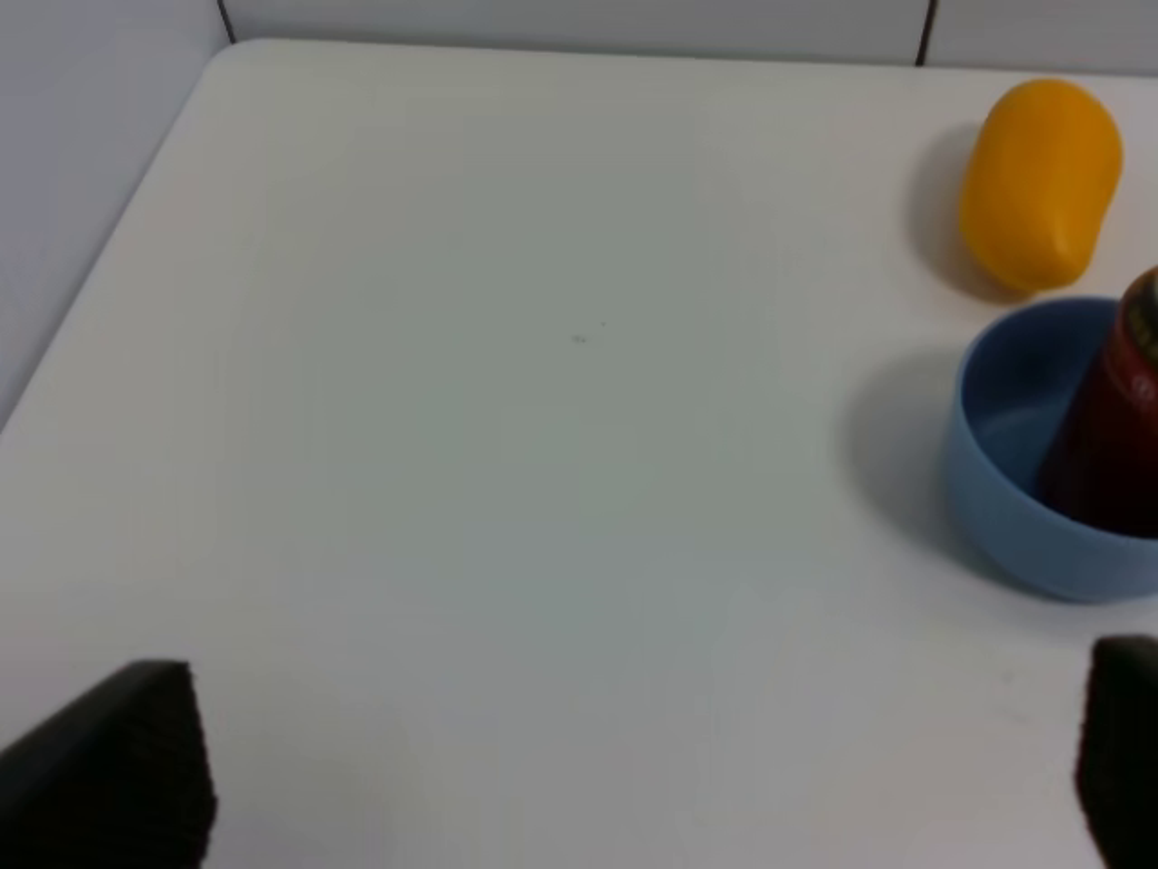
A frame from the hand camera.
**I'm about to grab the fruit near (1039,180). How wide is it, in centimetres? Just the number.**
6.2

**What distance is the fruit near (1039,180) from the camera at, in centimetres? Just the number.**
47.5

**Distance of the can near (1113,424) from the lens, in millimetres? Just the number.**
366

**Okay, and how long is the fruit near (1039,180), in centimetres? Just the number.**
10.1

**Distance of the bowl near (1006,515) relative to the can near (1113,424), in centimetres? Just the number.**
4.6

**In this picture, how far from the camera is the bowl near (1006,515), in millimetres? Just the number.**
385

